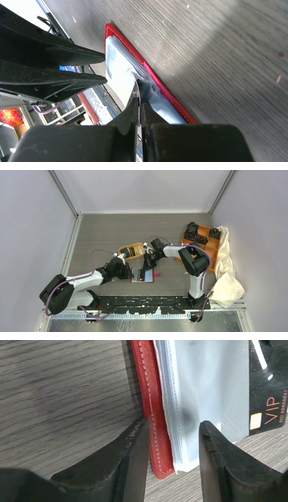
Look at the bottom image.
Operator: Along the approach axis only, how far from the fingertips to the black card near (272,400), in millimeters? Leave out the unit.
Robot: 29
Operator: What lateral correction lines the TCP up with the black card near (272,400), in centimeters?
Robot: right 6.4
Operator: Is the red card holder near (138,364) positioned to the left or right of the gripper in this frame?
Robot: left
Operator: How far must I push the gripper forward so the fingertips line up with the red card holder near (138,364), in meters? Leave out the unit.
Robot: 0.017
